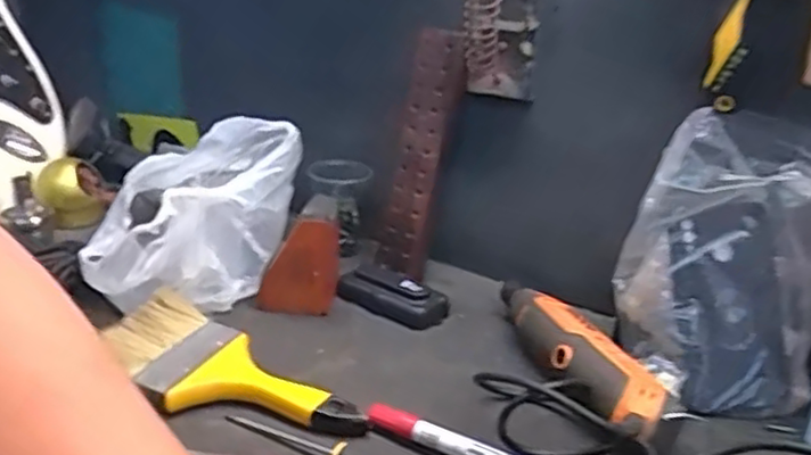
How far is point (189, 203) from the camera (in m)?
0.618
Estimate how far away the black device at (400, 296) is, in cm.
71.6
